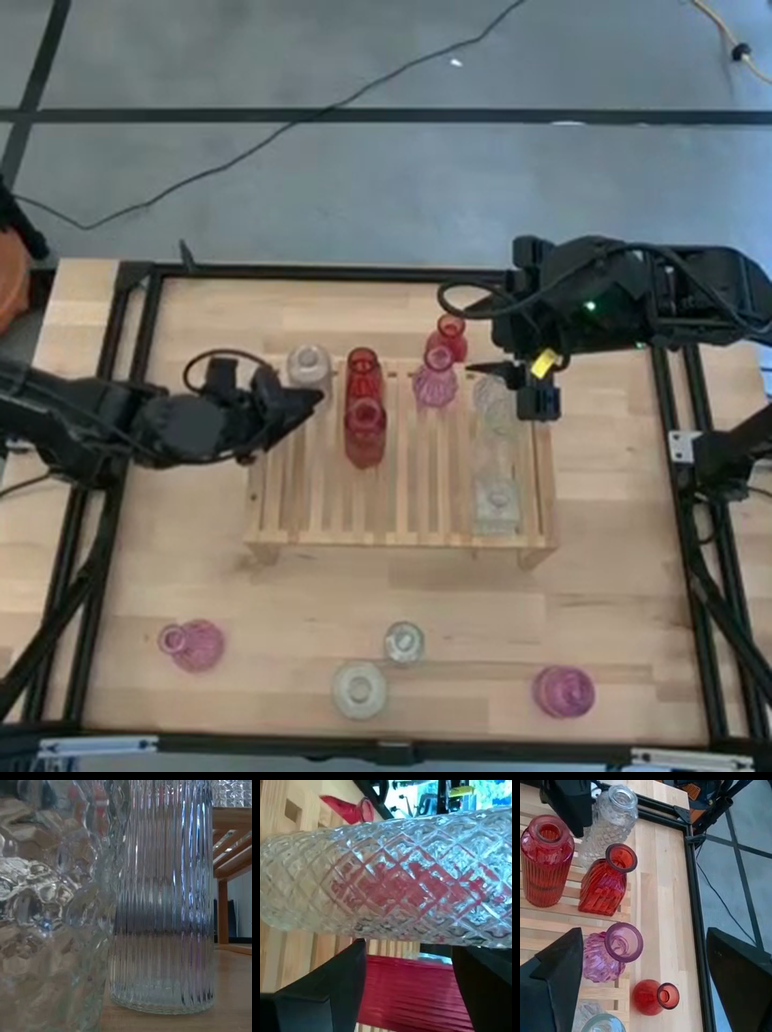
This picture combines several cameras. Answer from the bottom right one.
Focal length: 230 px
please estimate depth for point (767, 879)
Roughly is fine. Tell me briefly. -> I'd estimate 223 cm.
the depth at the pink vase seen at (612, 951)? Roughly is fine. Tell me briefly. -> About 20 cm.
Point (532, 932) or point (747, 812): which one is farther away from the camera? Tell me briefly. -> Point (747, 812) is the more distant one.
